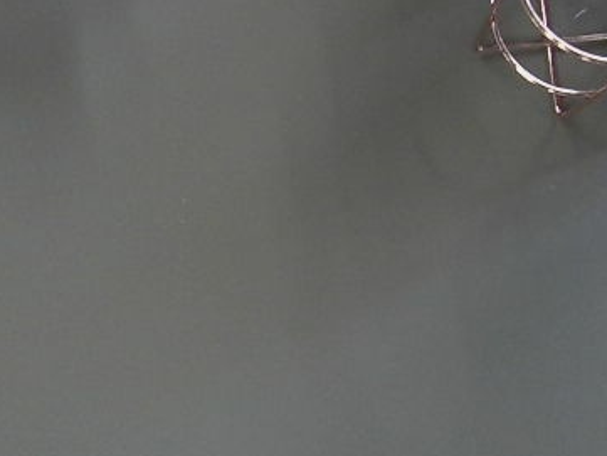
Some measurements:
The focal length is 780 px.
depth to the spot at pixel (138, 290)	43.2 centimetres
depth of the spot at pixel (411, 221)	42.6 centimetres
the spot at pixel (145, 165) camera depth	43.6 centimetres
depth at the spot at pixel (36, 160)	44.0 centimetres
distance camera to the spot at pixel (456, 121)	42.9 centimetres
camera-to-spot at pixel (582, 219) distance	42.1 centimetres
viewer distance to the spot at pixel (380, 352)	42.3 centimetres
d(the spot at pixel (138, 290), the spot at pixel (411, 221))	15.3 centimetres
